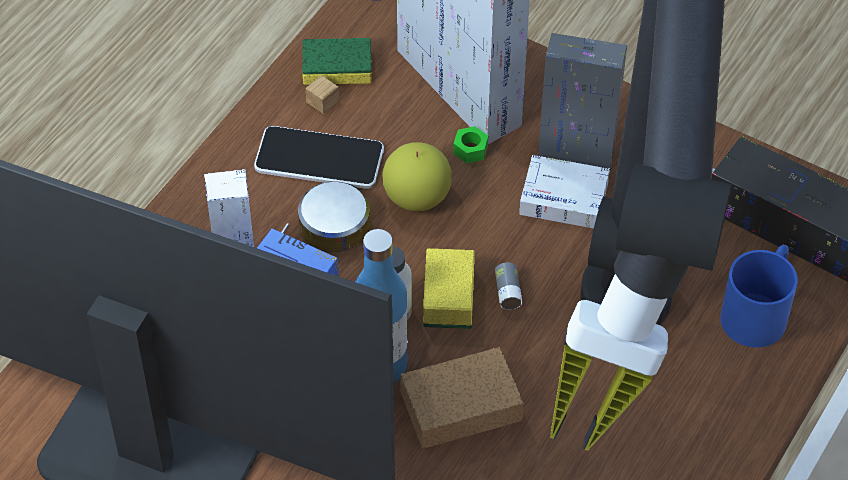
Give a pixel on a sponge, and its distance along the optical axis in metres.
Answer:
(337, 60), 2.537 metres

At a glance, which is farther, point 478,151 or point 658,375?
point 478,151

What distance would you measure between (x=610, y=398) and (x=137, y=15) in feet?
6.105

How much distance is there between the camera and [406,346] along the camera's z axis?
2253mm

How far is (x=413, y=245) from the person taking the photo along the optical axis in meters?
2.394

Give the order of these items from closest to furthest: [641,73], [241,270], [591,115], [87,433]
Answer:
[241,270], [641,73], [87,433], [591,115]

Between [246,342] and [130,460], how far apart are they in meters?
0.316

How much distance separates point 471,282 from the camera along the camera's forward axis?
2312 mm

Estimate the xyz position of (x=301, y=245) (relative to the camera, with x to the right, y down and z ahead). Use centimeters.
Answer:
(-13.3, 0.6, 218.7)

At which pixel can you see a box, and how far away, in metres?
(581, 100), 2.371 metres

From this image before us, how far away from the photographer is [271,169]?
96.57 inches

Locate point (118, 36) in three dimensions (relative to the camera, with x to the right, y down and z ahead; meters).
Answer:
(-0.532, -0.355, 3.511)

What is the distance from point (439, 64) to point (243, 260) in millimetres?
709

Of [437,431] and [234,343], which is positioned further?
[437,431]

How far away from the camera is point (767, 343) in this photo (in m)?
2.303

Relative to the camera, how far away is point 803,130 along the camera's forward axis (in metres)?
3.386

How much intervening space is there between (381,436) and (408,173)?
46.4 centimetres

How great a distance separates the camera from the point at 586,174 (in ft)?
7.956

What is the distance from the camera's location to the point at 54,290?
2.036 metres
